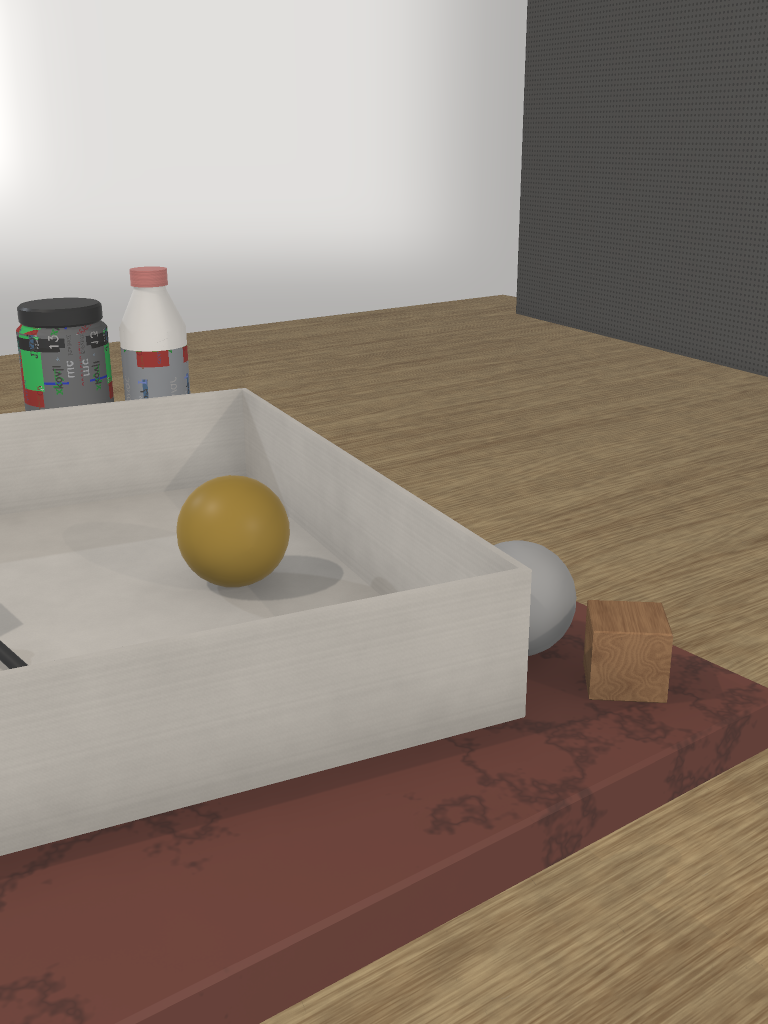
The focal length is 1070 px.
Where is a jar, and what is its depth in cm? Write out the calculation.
Location: (63, 353)
Endpoints: (19, 356), (108, 347)
Size in the image = √((108 − 19)² + (356 − 347)²) = 89 px
Physical size ≈ 7.0 cm
Depth = focal length × physical size / size in the image = 1070 × 7.0 / 89 = 84.2 cm
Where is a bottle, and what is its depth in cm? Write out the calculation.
Location: (153, 339)
Endpoints: (120, 334), (185, 329)
Size in the image = √((185 − 120)² + (334 − 329)²) = 65 px
Physical size ≈ 5.2 cm
Depth = focal length × physical size / size in the image = 1070 × 5.2 / 65 = 85.6 cm
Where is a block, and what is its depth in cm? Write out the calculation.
Location: (627, 651)
Endpoints: (625, 700), (630, 601)
Size in the image = √((630 − 625)² + (700 − 601)²) = 99 px
Physical size ≈ 4.9 cm
Depth = focal length × physical size / size in the image = 1070 × 4.9 / 99 = 53.0 cm
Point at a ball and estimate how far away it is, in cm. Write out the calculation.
Location: (233, 531)
Endpoints: (179, 549), (286, 513)
Size in the image = √((286 − 179)² + (549 − 513)²) = 113 px
Physical size ≈ 6.5 cm
Depth = focal length × physical size / size in the image = 1070 × 6.5 / 113 = 61.5 cm
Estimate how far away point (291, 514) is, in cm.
75.5
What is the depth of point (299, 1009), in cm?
128.9
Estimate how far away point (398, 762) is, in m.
0.470
